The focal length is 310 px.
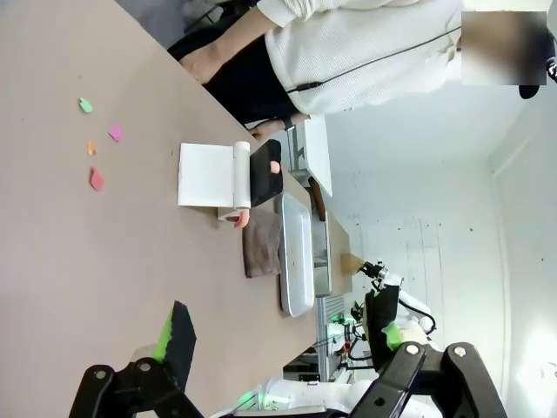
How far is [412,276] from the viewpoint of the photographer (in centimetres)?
390.4

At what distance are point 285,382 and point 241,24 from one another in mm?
1104

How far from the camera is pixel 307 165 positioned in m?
1.407

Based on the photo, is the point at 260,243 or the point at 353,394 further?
the point at 353,394

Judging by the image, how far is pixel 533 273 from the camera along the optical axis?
2520 mm

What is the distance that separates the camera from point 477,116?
2684mm

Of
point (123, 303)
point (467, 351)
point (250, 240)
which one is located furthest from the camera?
point (250, 240)

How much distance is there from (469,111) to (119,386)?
3.399 metres

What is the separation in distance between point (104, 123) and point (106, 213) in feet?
0.360

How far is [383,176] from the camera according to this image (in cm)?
429.2

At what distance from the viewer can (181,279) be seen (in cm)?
44.7

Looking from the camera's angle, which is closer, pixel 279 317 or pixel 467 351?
pixel 467 351

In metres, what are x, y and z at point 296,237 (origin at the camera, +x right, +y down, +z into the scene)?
(0.041, 0.042, 1.065)

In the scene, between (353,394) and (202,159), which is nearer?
(202,159)

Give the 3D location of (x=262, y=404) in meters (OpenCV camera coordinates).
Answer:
(-0.075, 0.617, 0.961)

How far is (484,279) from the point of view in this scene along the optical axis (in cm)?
352.8

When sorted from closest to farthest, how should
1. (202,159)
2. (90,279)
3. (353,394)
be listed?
(90,279), (202,159), (353,394)

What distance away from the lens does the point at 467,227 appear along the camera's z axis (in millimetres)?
3755

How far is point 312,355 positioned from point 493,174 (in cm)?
345.0

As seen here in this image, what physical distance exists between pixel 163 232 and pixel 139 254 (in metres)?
0.058

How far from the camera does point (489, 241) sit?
3.594 metres

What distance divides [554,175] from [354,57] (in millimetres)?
2499

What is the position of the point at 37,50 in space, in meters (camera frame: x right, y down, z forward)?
(-0.254, -0.180, 0.215)
